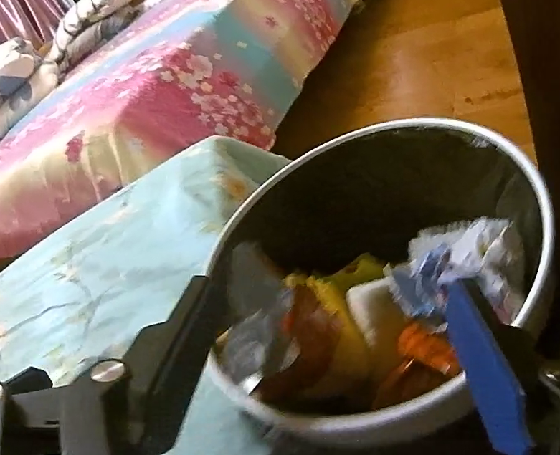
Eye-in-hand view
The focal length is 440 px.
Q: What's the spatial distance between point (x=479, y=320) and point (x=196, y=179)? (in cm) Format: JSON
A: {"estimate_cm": 37.4}
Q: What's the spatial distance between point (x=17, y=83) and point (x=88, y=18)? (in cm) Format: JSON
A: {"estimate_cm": 55.8}
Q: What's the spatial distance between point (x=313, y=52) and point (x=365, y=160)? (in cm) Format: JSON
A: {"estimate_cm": 114.3}
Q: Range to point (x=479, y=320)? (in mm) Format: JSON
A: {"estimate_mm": 98}
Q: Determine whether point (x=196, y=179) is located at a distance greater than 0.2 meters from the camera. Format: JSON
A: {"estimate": true}
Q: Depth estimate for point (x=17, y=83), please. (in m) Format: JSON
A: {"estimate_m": 1.592}
